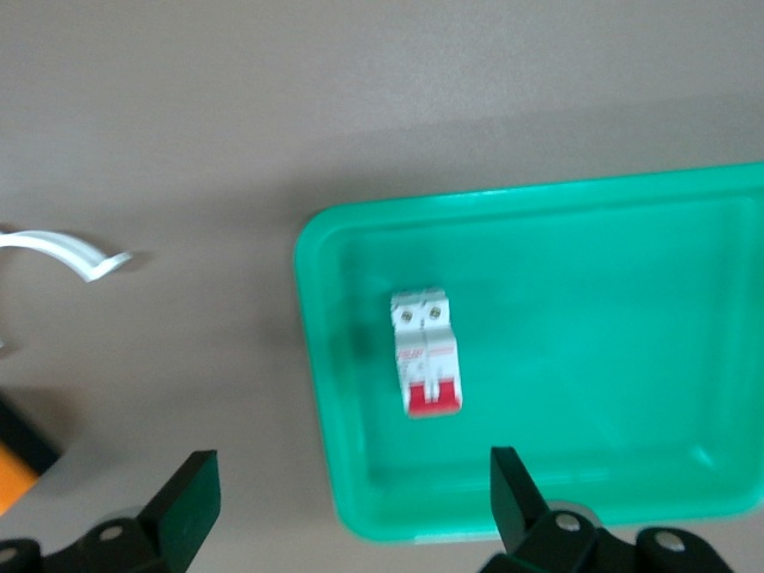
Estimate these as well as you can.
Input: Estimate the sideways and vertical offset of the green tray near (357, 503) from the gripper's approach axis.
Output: 0.009 meters left, 0.128 meters down
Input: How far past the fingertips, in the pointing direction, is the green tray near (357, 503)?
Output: ~0.178 meters
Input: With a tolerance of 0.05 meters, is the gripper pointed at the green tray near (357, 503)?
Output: no
